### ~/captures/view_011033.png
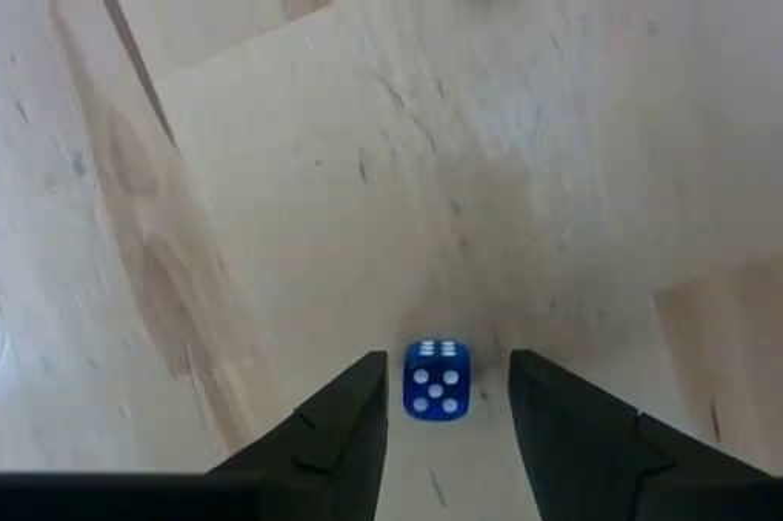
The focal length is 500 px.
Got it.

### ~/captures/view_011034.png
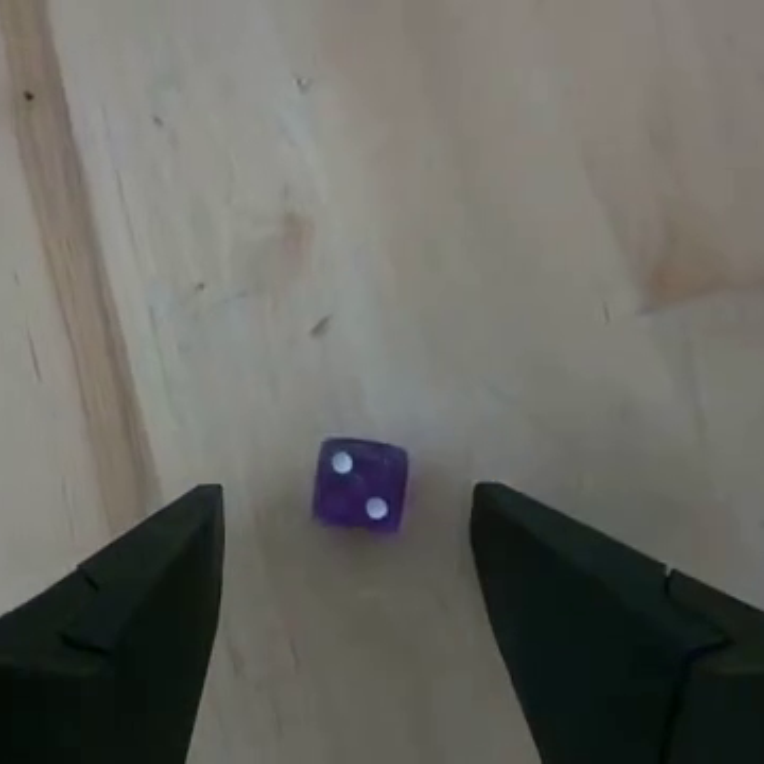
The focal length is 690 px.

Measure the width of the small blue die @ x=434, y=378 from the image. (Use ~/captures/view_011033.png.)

Close to 0.014 m.

